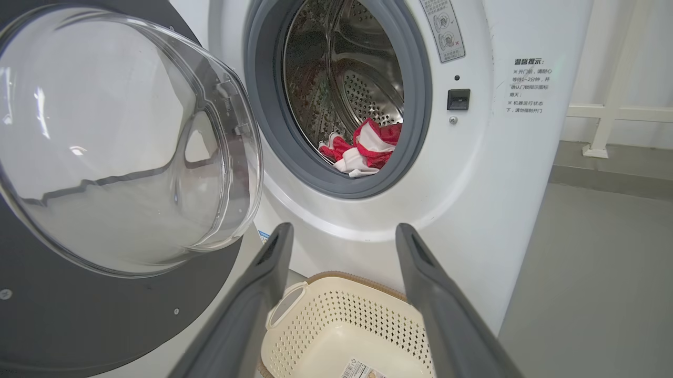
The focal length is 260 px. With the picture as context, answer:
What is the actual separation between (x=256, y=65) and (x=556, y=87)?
0.416 meters

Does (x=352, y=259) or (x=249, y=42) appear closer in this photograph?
(x=249, y=42)

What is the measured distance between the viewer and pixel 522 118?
23.8 cm

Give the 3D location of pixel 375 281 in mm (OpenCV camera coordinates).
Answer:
(76, 182, 505)

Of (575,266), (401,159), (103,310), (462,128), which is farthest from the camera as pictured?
(575,266)

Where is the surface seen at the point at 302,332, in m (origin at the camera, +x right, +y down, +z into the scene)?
(-0.070, 0.286, 0.510)

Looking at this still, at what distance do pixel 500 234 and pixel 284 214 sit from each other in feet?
1.367

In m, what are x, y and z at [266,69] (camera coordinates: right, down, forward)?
(-0.127, -0.217, 0.458)

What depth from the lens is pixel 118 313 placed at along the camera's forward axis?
0.237 metres

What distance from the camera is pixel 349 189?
451mm

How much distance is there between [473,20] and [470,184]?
0.168 metres

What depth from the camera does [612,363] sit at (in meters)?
0.418

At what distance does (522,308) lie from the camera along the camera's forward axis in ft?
1.764

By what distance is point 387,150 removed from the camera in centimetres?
45.9

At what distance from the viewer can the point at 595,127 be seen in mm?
849

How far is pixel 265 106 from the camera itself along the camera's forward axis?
483 millimetres

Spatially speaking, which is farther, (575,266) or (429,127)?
(575,266)

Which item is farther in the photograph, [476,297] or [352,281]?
[352,281]

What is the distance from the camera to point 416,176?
36.0 centimetres

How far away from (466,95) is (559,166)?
0.854 metres

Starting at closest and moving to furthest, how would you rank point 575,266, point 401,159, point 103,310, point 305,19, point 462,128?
point 103,310 → point 462,128 → point 401,159 → point 305,19 → point 575,266

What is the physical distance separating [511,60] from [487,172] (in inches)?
4.48

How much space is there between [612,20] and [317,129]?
3.137ft
